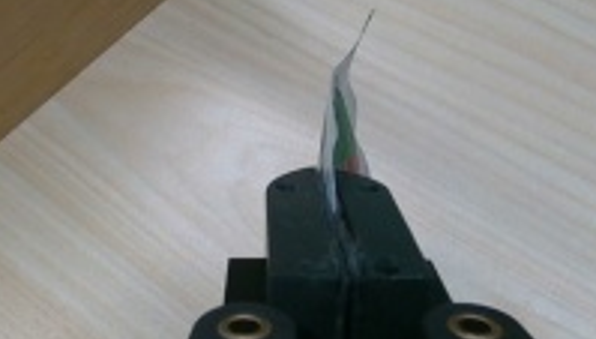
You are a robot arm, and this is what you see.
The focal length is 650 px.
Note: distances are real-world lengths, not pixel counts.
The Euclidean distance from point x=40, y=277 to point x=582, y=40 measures 19.1 centimetres.
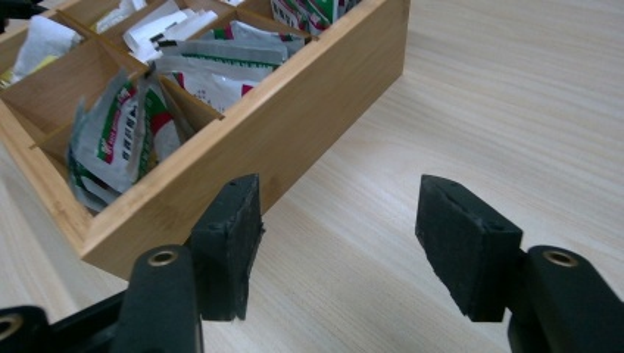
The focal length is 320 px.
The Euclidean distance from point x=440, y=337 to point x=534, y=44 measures 24.1 centimetres.
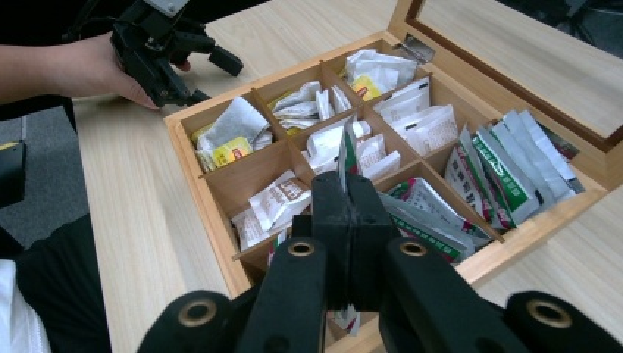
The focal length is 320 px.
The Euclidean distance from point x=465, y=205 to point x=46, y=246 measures 40.1 centimetres.
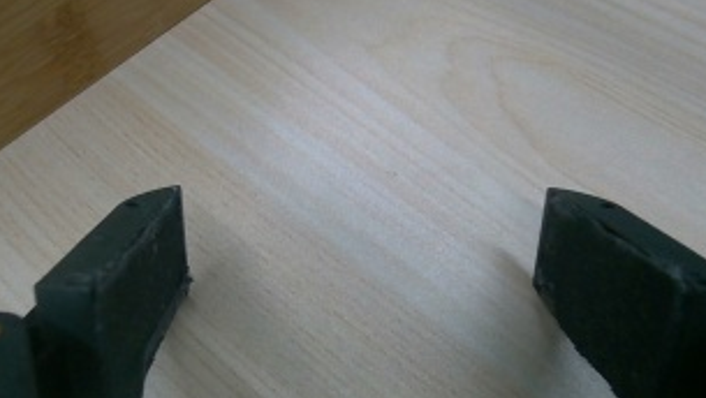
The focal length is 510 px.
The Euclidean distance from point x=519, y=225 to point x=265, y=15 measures 8.9 centimetres.
